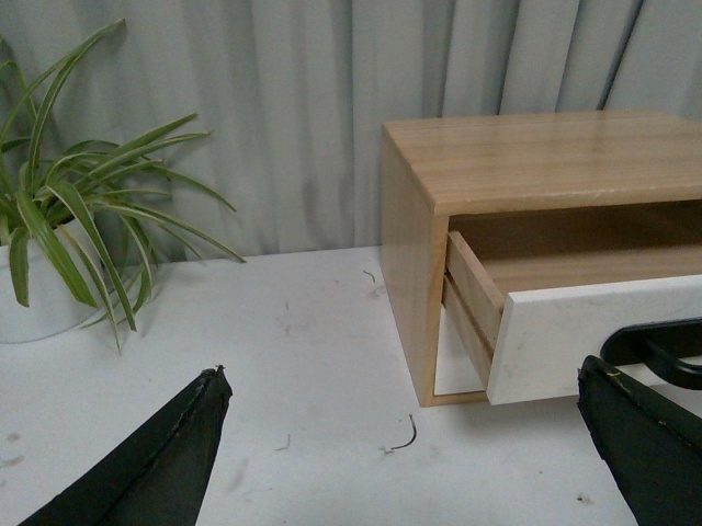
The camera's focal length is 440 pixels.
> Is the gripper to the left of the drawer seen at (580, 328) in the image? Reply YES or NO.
YES
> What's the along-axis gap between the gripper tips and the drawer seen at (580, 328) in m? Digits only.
0.113
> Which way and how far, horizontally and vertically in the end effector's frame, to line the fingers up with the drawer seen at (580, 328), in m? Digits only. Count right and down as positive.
[0.117, 0.078]
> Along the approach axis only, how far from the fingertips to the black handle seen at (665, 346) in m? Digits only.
0.113
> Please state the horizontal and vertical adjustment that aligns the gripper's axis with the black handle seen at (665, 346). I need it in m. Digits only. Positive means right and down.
[0.170, 0.092]
